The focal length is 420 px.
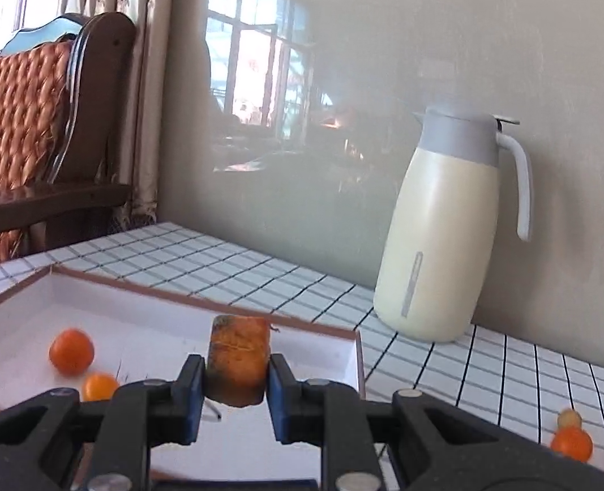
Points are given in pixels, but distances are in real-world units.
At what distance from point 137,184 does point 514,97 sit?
2.209 feet

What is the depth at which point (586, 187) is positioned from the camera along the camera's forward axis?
47.9 cm

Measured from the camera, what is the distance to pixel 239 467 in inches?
10.18

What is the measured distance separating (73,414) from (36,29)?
3.440 feet

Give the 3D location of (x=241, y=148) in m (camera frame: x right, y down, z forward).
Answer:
(-0.101, -0.169, 0.716)

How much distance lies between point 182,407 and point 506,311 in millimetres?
575

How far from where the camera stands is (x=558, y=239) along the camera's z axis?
1.672 feet

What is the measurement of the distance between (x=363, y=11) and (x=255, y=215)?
0.387m

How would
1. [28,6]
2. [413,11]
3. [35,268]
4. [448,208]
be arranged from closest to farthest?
[448,208], [35,268], [413,11], [28,6]

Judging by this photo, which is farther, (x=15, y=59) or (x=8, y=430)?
(x=15, y=59)

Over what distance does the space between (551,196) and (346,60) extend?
0.357 metres

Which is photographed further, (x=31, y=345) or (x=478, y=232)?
(x=478, y=232)

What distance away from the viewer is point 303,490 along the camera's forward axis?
0.056 meters

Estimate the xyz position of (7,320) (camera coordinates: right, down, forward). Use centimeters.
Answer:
(-27.5, 7.0, 32.4)

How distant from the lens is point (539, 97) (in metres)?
0.488

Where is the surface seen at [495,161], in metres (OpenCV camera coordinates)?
(0.221, -0.095, 0.439)

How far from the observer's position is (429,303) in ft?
1.525

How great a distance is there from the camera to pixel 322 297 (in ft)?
1.827

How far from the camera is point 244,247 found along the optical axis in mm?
745

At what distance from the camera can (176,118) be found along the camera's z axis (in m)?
0.766

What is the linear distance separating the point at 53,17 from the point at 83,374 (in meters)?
0.904

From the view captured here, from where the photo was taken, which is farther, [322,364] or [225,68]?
[225,68]

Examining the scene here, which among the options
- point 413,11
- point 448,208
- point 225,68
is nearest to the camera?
point 448,208
